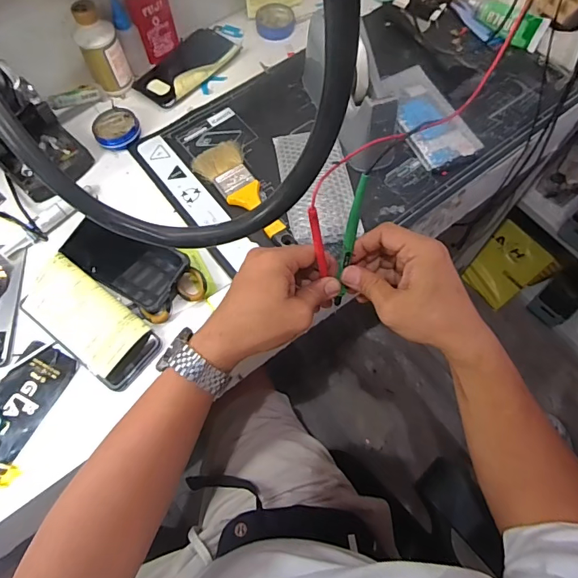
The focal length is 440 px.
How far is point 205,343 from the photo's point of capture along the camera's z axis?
1.234 ft

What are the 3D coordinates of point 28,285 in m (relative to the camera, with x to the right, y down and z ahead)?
(-0.323, -0.005, 0.548)

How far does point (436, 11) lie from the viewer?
714mm

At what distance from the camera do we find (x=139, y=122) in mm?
618

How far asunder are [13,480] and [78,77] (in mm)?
542

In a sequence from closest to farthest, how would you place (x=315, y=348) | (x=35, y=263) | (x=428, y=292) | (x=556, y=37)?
(x=428, y=292) < (x=35, y=263) < (x=556, y=37) < (x=315, y=348)

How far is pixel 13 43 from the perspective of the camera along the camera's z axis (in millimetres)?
579

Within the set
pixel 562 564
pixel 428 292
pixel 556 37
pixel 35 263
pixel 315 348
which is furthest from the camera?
pixel 315 348

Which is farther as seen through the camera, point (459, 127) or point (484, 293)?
point (484, 293)

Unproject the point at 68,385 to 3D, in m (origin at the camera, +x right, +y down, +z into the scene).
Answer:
(-0.246, 0.108, 0.494)

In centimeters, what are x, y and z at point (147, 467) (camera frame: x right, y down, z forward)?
(-11.5, 14.5, 36.0)

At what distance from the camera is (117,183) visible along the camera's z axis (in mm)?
601

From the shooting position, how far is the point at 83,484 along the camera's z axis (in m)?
0.349

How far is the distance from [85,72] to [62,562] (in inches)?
24.53

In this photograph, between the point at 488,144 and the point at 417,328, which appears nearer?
the point at 417,328

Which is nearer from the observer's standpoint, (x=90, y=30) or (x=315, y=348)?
(x=90, y=30)

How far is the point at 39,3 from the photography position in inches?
22.48

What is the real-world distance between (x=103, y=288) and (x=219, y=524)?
34.5 centimetres

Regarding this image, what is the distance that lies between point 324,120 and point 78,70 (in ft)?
1.768

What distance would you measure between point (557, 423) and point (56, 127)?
129.1 cm

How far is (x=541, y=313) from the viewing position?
1298mm

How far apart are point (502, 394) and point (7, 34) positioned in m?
0.714

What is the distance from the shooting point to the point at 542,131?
2.007 feet
